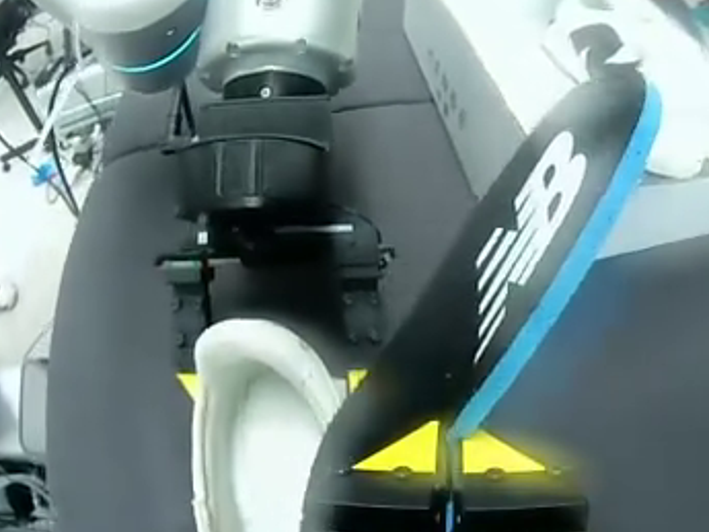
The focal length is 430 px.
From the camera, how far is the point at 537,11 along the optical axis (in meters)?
0.46

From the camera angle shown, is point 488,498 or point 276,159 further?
point 276,159

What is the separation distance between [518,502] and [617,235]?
27.4 cm

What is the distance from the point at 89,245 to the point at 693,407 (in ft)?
1.75

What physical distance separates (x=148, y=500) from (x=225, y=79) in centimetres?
27.0

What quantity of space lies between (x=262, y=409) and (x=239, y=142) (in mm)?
132

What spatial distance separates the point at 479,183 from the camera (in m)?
0.33

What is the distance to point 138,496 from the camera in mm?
249

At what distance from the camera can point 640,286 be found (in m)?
0.29

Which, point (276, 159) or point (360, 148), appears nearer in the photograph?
point (276, 159)

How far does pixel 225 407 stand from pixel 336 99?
1.067ft

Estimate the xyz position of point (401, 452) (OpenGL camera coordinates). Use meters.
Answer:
(0.009, -0.043, -0.093)

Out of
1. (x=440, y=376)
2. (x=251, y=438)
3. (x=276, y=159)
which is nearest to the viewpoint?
(x=440, y=376)

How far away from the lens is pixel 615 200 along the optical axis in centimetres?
7.8

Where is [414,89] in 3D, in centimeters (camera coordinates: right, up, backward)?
(5.5, 18.4, -42.3)

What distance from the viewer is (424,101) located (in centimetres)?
41.3

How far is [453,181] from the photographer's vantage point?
0.36 metres

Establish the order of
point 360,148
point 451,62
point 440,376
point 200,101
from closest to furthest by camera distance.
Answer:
point 440,376
point 451,62
point 360,148
point 200,101

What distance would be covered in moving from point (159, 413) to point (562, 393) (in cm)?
28.2

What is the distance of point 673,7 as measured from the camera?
2.433 ft

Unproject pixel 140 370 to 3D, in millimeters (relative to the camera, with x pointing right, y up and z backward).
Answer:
(-166, -76, -295)

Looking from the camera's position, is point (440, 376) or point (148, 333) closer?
point (440, 376)

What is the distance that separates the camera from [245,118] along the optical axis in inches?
7.91
